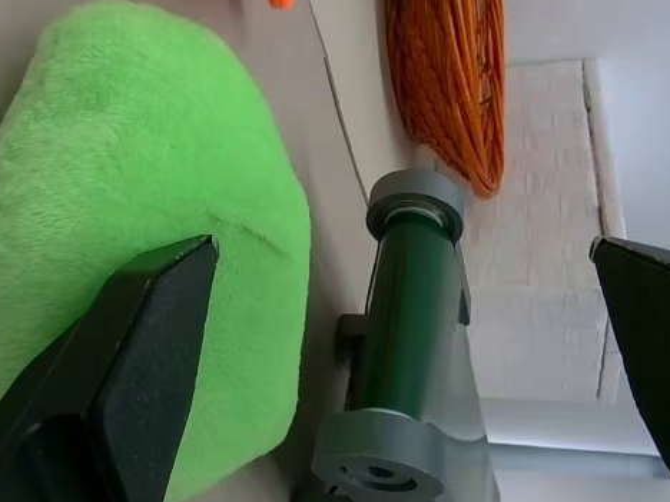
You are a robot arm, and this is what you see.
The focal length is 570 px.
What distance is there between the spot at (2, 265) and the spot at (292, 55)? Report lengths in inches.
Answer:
approximately 6.9 in
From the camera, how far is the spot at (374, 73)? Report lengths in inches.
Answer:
approximately 14.5 in
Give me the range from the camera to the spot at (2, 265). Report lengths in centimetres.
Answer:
approximately 8.6 cm
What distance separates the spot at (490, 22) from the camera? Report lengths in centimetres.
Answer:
approximately 56.6 cm
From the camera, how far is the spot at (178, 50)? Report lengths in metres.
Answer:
approximately 0.109 m
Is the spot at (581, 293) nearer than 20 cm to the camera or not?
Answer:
no
